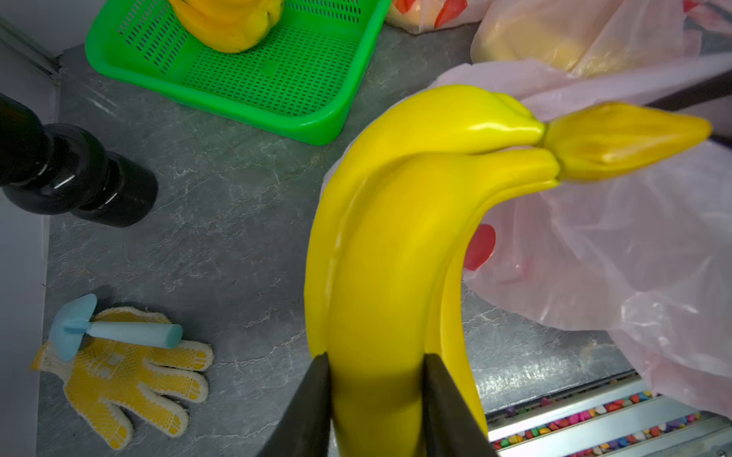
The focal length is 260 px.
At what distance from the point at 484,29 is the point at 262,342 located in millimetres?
451

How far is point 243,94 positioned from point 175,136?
0.125 meters

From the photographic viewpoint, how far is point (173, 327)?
30.5 cm

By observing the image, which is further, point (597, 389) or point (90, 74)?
point (90, 74)

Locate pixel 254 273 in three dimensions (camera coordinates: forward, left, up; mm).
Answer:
(339, 152, -59)

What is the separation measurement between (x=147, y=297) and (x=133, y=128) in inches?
10.41

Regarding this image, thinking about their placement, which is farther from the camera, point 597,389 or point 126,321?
point 126,321

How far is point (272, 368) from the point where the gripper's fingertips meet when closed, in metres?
0.267

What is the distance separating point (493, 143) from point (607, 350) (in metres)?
0.330

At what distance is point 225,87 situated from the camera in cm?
41.2

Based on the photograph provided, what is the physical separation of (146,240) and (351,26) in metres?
0.429

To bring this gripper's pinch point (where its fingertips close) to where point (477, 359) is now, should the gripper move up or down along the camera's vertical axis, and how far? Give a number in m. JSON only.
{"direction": "down", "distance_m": 0.092}

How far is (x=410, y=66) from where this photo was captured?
39.4cm

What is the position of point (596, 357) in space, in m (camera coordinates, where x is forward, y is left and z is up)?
(0.281, -0.250, -0.136)

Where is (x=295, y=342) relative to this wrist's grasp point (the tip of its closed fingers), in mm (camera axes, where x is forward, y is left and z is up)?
(218, 90, -84)

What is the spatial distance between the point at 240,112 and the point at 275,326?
0.240 meters

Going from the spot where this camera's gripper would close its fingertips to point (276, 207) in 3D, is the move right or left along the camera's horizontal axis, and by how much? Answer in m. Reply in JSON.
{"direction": "left", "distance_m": 0.129}

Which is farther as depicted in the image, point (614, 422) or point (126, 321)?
point (126, 321)

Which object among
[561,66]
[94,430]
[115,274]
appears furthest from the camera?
[115,274]

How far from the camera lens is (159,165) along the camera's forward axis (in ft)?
1.297

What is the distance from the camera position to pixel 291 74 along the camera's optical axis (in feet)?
1.335

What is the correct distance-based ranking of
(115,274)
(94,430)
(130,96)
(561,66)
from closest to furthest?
(561,66), (94,430), (115,274), (130,96)

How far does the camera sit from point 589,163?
81mm

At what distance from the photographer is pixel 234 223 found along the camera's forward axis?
0.359 metres

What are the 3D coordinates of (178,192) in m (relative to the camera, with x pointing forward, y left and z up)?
(0.380, 0.283, 0.046)

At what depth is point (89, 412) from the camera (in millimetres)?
309

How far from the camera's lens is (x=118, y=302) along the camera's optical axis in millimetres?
347
